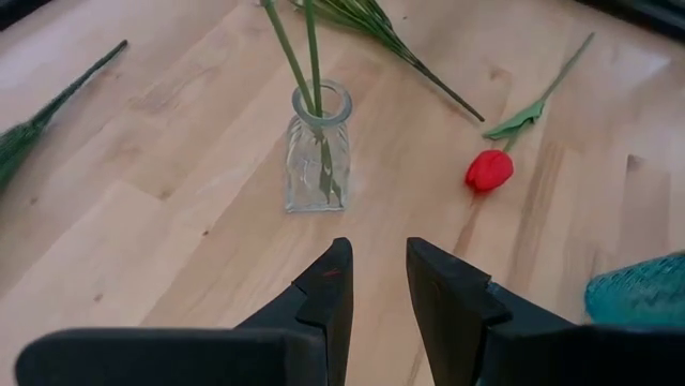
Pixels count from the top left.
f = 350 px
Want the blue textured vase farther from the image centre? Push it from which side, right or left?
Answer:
left
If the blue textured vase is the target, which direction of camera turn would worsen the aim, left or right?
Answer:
left
